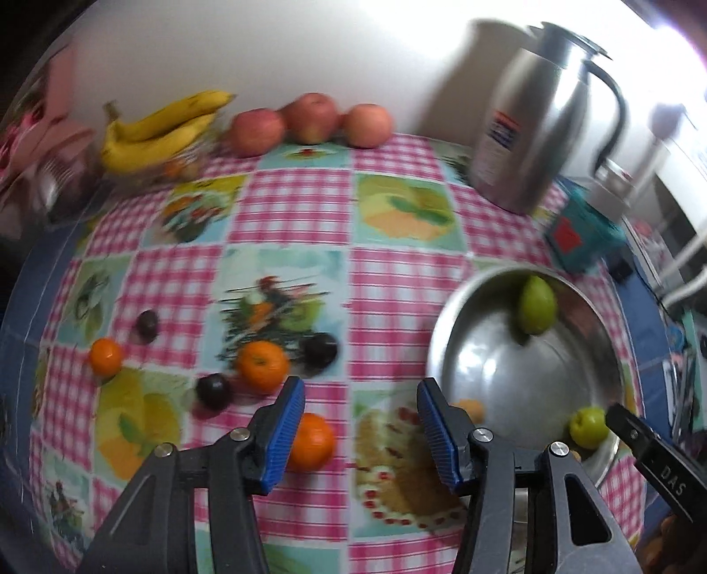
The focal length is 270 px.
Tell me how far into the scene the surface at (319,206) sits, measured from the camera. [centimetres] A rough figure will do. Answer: Somewhere near 27 cm.
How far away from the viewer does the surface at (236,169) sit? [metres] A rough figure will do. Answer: Approximately 0.30 m.
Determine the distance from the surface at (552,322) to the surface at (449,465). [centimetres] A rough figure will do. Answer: About 20 cm, straight-line.
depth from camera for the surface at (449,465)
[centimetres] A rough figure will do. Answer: That's 7 cm.
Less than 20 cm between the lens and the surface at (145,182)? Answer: nope
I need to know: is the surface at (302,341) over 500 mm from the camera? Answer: nope
